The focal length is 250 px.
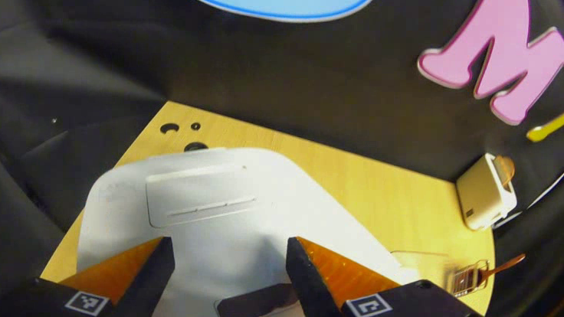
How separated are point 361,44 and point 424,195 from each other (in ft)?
1.76

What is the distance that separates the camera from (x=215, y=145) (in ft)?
1.74

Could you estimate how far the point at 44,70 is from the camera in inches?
12.27

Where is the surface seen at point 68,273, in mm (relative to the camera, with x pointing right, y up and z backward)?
(-327, -230, -241)

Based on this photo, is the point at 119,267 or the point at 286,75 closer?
the point at 119,267

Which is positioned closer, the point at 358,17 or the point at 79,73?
the point at 358,17

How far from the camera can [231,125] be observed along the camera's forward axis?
585 mm

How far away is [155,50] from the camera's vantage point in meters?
0.37

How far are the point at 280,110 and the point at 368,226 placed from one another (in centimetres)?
35.0

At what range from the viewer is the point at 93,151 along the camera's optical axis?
55.8cm

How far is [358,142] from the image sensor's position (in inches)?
22.97

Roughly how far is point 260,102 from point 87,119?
462mm

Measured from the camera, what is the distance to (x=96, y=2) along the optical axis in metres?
0.24

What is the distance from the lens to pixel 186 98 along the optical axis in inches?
20.31

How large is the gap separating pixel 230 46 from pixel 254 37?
0.05m

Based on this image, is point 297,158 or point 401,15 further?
point 297,158

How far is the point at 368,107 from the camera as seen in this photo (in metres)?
0.45

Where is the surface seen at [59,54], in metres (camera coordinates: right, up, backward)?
(-0.464, 0.250, -0.313)

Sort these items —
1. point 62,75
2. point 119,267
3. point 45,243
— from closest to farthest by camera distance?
point 119,267 < point 62,75 < point 45,243

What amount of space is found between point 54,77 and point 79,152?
27.3 centimetres

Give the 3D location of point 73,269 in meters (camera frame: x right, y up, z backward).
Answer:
(-0.320, -0.222, -0.251)

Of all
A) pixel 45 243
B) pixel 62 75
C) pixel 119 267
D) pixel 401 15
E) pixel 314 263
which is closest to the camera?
pixel 119 267

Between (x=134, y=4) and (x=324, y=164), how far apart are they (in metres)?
0.55
